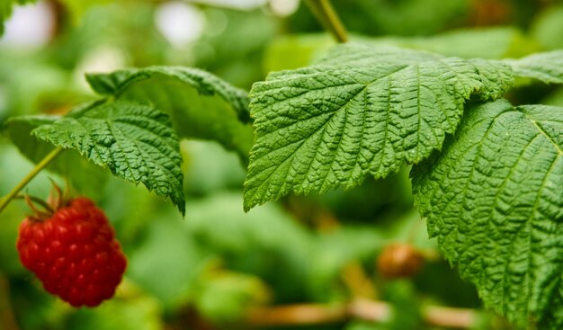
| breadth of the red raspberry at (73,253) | 2.1 cm. |
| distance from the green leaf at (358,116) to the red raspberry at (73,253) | 6.2 cm. |
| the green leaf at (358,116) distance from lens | 16.2 cm. |
